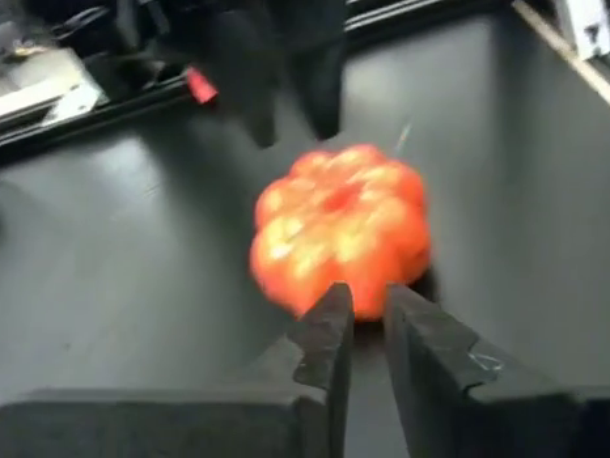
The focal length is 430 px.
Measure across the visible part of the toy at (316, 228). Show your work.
Physical size ≈ 7.3 cm
Endpoints: (256, 225), (428, 236)
Apparent size = √((428 − 256)² + (236 − 225)²) = 172 px
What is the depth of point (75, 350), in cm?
23.0
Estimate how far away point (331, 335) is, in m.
0.07
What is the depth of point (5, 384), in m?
0.23
